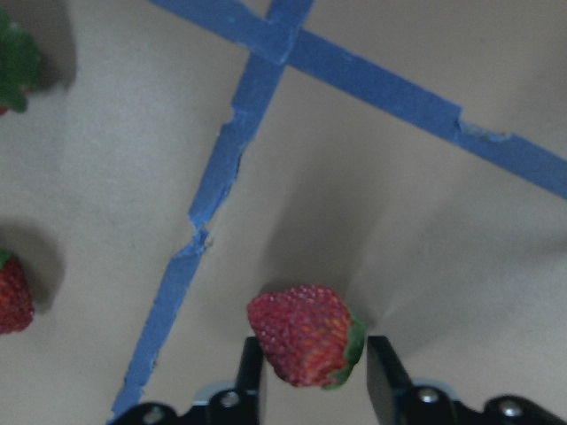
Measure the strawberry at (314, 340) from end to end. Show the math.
Real size ≈ 3.2 cm
Endpoints: (290, 289), (336, 387)
Size in the image = √((336 − 290)² + (387 − 289)²) = 108 px
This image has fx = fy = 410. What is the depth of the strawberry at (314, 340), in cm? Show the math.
Distance = focal length × real size ÷ size in the image = 410 × 3.2 ÷ 108 = 12.1 cm
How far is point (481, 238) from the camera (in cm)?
13.0
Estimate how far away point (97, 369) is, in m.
0.17
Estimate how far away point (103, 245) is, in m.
0.14
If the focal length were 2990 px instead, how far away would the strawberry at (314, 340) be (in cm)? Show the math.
Distance = focal length × real size ÷ size in the image = 2990 × 3.2 ÷ 108 = 88.6 cm
